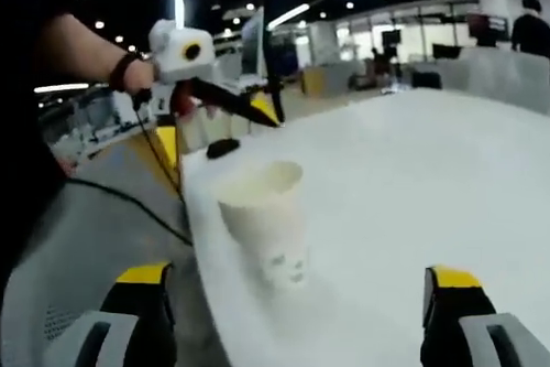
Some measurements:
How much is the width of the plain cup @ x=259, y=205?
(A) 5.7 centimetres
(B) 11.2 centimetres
(A)
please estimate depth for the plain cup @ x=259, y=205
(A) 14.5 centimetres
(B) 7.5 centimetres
(A)
